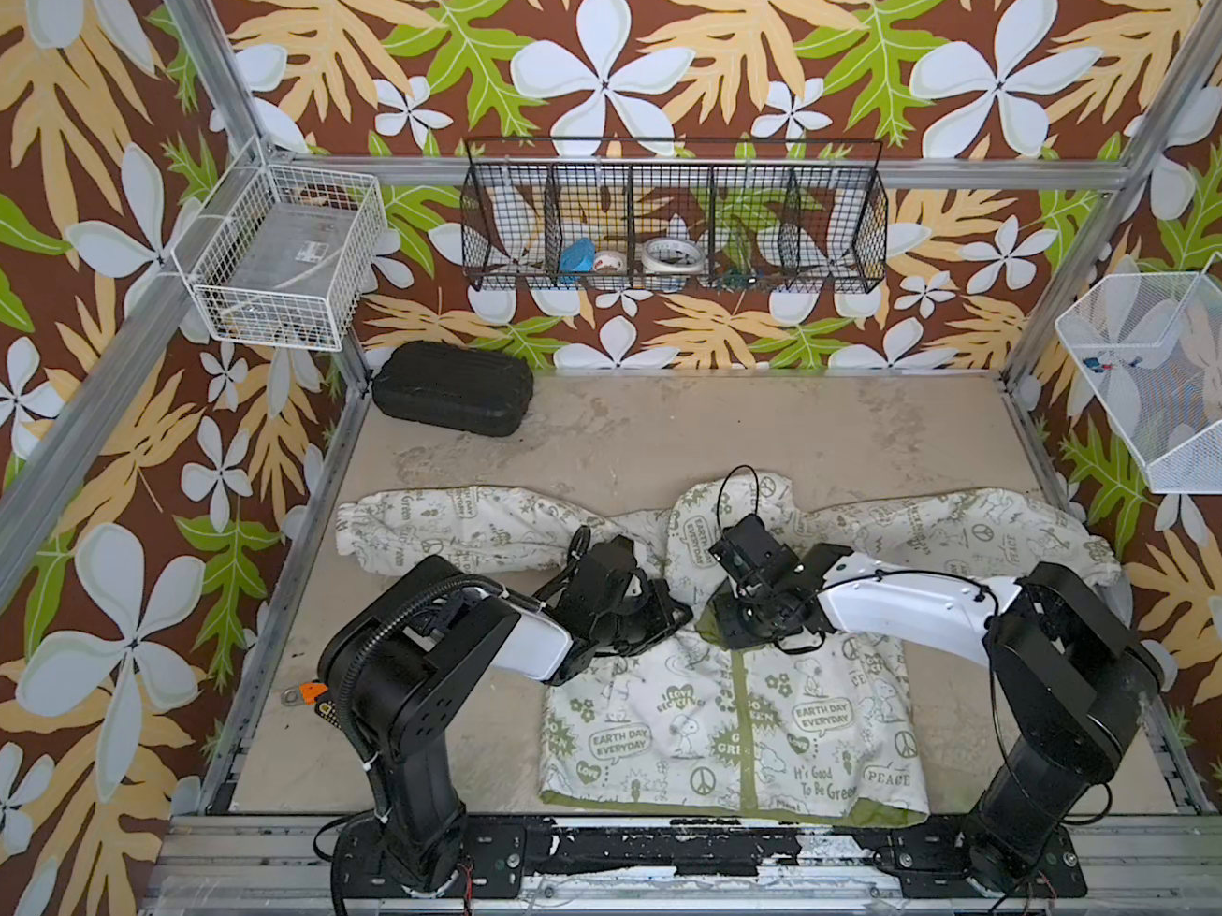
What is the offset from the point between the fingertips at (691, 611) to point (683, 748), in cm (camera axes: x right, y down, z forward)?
-1.6, 14.0, -10.7
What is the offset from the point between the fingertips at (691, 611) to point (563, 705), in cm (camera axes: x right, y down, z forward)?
-16.5, 9.8, -7.8
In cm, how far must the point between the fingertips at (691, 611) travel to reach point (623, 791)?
23.9
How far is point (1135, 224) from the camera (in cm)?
98.0
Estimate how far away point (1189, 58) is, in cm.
83.8
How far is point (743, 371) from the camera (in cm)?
127.4
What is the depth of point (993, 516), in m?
1.044
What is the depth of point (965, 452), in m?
1.130
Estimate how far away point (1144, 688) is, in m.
0.485
